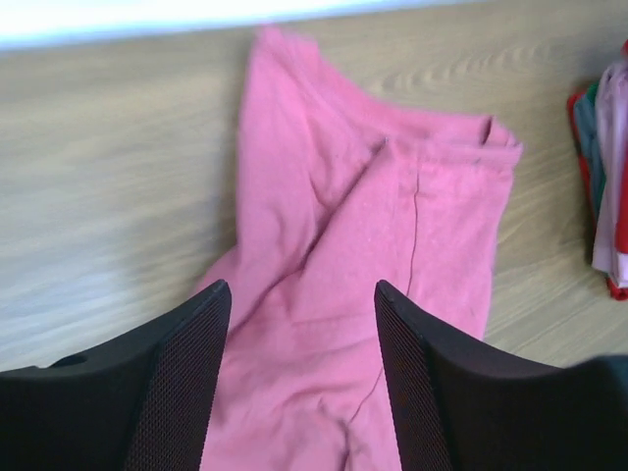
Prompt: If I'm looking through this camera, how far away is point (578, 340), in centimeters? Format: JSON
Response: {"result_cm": 38.7}

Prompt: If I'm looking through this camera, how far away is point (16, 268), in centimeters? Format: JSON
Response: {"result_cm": 21.4}

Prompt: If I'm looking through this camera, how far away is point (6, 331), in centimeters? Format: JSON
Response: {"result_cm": 21.2}

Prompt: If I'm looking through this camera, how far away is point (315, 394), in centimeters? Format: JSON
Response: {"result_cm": 26.5}

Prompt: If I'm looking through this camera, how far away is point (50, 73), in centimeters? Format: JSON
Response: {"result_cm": 22.2}

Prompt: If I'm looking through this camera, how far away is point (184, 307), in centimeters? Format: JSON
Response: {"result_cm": 11.3}

